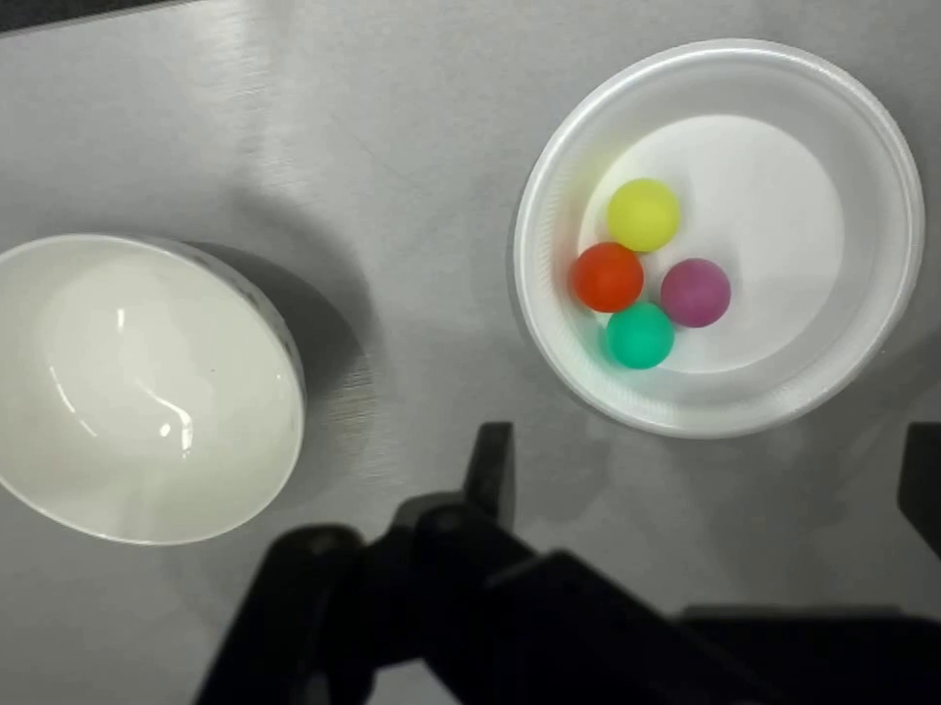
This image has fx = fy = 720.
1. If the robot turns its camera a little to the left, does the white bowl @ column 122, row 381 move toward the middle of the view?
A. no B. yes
B.
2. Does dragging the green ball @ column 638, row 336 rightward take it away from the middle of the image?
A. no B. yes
B.
